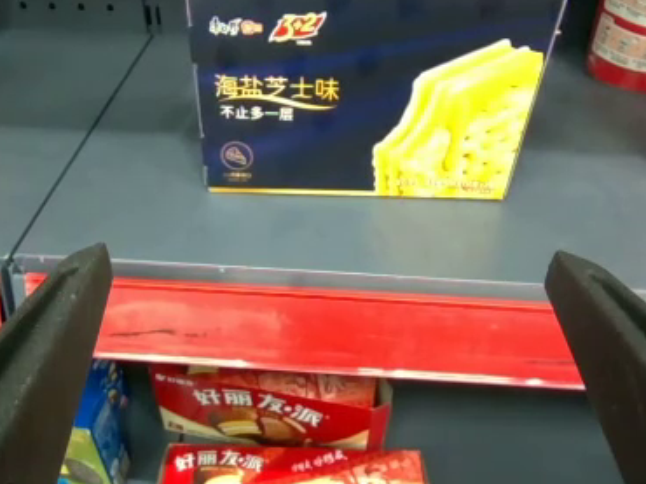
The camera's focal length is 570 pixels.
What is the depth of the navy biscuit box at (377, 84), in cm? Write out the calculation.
Actual size: about 16.8 cm
Opposite edges: (196, 84), (540, 84)
Size in pixels = 540 - 196 = 344 px
Distance from the camera = focal length * actual size / size in pixels = 570 * 16.8 / 344 = 27.8 cm
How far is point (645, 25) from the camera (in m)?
0.397
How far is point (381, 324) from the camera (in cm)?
26.9
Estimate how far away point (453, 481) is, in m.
0.622
